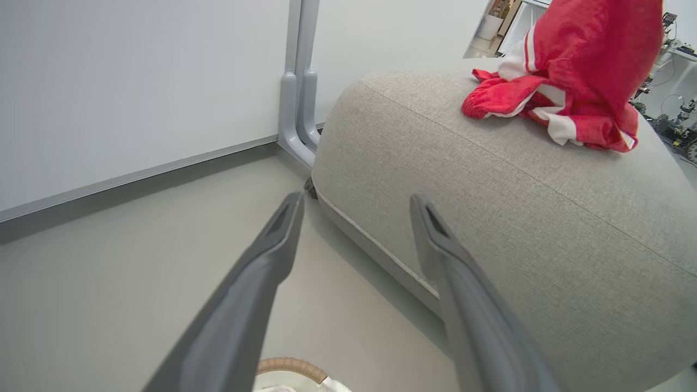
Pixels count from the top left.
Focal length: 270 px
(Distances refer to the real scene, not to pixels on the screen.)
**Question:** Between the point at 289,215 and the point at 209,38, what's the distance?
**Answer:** approx. 0.489 m

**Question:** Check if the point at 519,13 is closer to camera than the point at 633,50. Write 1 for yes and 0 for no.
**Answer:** 0

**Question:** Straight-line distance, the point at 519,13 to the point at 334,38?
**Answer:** approx. 3.307 m

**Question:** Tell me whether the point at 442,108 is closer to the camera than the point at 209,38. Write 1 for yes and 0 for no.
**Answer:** 1

